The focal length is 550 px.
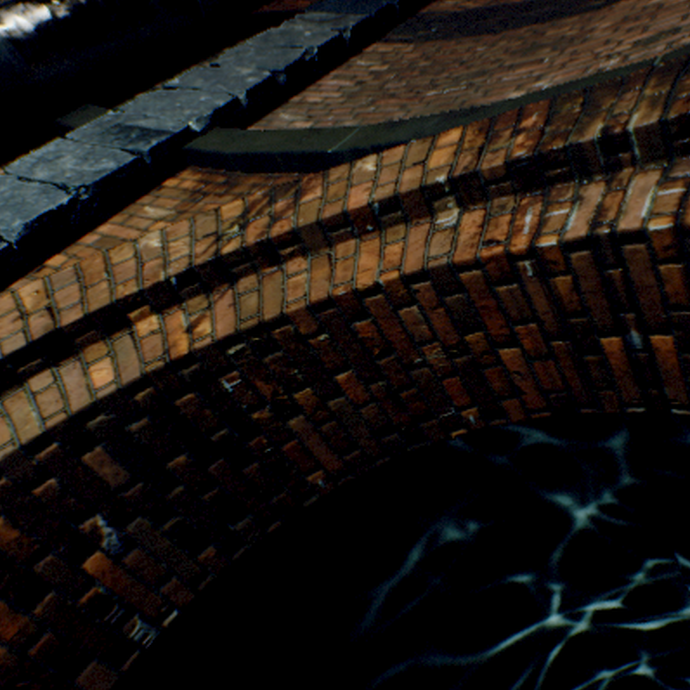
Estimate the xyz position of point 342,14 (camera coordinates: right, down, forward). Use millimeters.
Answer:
(10, -2560, 4314)

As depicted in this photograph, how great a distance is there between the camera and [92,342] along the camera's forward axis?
212cm

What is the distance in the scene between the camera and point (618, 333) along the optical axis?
1.55 meters

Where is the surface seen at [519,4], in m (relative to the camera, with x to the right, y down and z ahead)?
(1.37, -2.64, 4.12)

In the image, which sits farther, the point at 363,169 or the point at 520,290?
the point at 363,169

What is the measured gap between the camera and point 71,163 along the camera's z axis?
3085 mm

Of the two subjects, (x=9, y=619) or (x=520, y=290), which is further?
(x=9, y=619)

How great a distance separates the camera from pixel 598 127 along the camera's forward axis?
1508 mm

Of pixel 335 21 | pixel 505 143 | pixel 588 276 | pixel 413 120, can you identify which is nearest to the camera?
pixel 588 276

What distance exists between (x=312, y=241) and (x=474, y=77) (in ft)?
5.79

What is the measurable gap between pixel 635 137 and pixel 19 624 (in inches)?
92.9

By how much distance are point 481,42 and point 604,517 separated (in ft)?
10.5

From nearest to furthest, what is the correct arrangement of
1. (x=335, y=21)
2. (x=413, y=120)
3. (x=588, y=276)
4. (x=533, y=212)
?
1. (x=588, y=276)
2. (x=533, y=212)
3. (x=413, y=120)
4. (x=335, y=21)

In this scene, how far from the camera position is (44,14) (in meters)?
3.62

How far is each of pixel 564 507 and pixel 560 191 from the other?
7.50ft

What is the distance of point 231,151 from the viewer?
3.03 meters

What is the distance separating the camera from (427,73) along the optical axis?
3.44 meters

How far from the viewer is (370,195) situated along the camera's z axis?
6.43ft

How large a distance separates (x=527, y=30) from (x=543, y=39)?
366mm

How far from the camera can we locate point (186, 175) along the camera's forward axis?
319cm

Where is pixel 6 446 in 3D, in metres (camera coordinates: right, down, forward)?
(-1.02, 0.31, 1.88)

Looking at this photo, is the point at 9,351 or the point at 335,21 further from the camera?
the point at 335,21

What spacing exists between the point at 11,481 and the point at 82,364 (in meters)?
0.42
